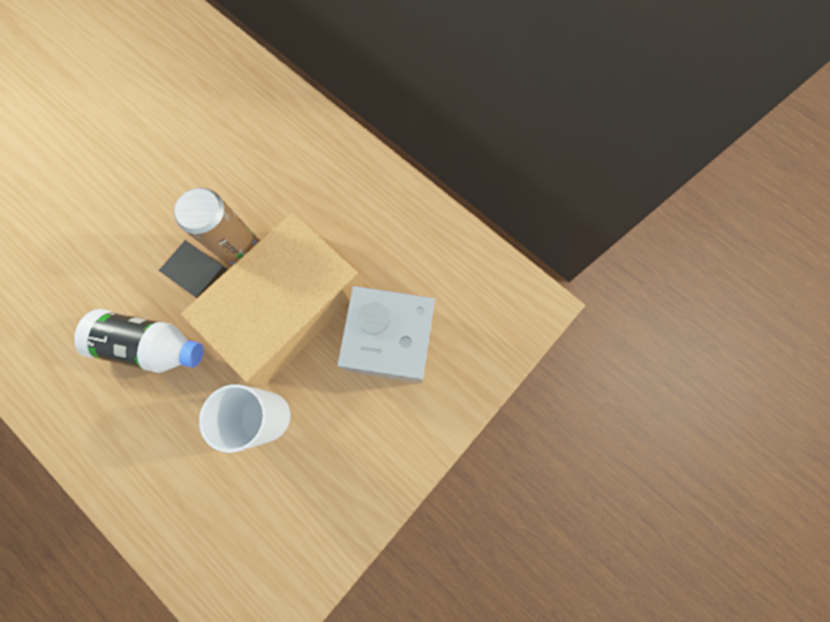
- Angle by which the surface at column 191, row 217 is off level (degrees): 0
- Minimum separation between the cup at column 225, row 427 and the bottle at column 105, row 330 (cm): 7
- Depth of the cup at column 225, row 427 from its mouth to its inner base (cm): 10
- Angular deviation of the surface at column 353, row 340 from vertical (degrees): 90
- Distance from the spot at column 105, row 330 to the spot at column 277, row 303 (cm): 20
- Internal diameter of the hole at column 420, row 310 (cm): 1
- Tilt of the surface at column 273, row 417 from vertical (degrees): 2
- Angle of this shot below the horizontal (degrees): 77
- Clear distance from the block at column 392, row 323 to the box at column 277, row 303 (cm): 1
